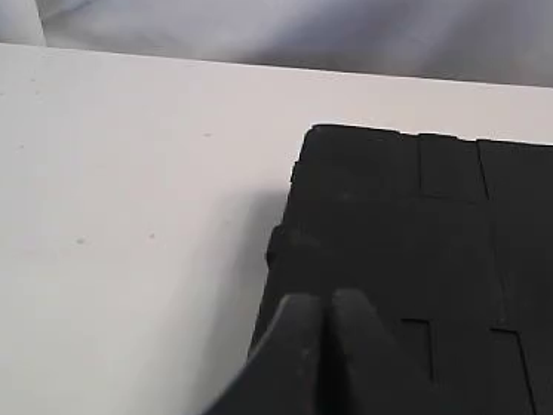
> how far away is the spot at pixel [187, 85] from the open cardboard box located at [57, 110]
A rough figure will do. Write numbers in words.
not in the image
